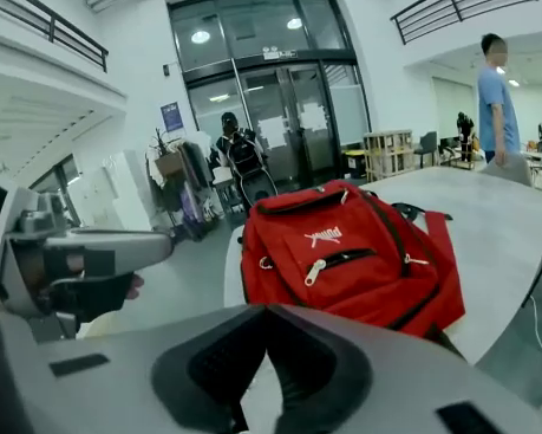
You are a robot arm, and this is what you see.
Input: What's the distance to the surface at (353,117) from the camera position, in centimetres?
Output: 322.4 cm
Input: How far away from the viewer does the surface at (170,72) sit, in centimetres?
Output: 215.8 cm
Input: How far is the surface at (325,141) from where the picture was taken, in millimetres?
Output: 3264 mm
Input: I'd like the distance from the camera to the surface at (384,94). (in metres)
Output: 2.781 m
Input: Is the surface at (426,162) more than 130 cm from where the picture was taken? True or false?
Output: True
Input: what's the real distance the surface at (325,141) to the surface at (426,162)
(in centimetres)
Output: 212.9 cm
